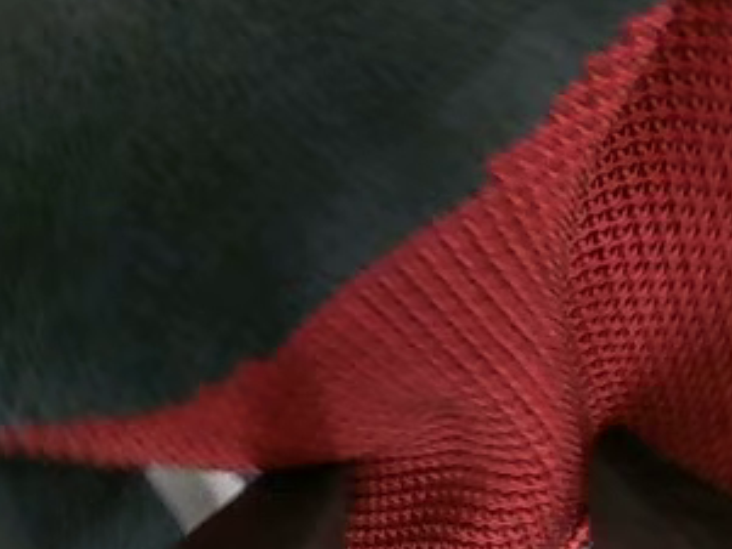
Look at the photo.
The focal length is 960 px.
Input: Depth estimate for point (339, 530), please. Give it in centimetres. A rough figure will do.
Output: 9 centimetres
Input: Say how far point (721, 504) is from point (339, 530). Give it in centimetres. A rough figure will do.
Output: 3 centimetres
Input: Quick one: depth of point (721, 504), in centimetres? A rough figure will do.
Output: 8 centimetres
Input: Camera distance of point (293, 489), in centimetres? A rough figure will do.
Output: 9 centimetres
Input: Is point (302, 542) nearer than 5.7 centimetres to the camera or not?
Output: No
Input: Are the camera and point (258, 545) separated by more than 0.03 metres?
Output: Yes
